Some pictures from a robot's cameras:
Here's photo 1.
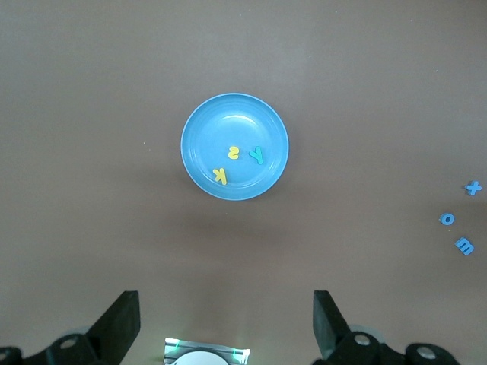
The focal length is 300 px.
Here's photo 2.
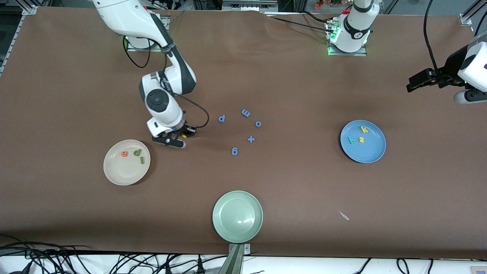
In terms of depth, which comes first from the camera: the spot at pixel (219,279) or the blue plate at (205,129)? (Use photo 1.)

blue plate at (205,129)

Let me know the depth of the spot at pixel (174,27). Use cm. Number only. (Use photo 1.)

51.2

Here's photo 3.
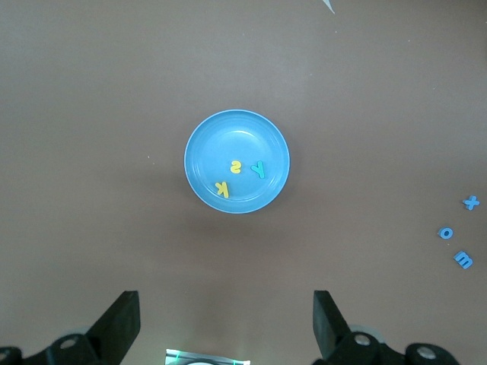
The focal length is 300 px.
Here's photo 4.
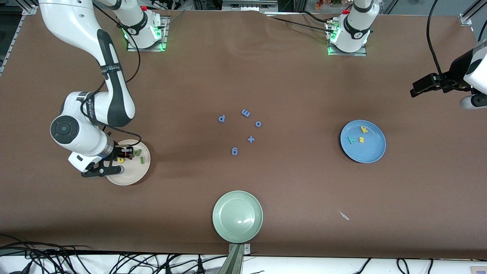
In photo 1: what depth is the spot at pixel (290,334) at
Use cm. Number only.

66.8

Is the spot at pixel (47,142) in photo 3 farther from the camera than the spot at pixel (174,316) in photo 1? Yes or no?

No

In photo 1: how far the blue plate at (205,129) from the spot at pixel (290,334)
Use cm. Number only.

49.1

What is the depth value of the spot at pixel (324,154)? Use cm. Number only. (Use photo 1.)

57.0

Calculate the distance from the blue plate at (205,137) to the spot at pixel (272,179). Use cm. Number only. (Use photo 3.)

15.2

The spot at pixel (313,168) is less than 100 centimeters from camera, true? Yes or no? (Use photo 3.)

Yes

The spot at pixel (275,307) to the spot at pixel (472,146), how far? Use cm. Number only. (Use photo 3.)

52.2

